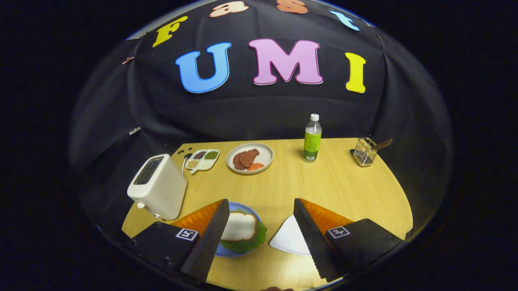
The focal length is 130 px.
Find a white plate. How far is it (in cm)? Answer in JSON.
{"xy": [265, 157], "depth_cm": 56.6}
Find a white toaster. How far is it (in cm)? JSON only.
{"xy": [157, 187], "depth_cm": 26.5}
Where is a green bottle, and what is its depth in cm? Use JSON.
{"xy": [313, 129], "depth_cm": 42.3}
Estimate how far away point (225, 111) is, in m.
0.666
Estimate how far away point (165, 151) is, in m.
0.854
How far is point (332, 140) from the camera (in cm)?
63.6
